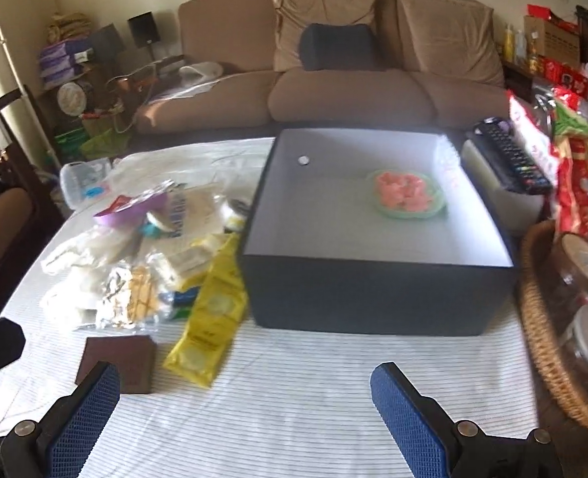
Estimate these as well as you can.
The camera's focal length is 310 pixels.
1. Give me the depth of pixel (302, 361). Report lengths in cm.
30.1 centimeters.
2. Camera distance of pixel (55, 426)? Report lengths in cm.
The depth is 4.9 centimeters.
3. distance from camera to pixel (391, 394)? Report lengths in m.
It's about 0.090 meters away.
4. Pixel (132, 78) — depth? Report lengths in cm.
121.5 centimeters, roughly.
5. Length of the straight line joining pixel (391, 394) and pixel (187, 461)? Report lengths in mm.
Approximately 237 millimeters.
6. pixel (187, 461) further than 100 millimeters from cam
yes
